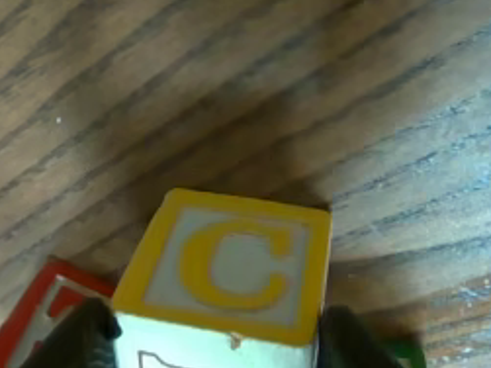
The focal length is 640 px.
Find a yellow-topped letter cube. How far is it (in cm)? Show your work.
Location: (220, 294)
Edge pixels: (118, 313), (314, 336)
Size in the image = sqrt((314 - 118)^2 + (336 - 313)^2) = 197 px
Actual size: about 2.7 cm
Depth = focal length * actual size / size in the image = 640 * 2.7 / 197 = 8.8 cm
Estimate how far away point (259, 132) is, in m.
0.105
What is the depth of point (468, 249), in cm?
10.7
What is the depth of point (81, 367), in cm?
7.3
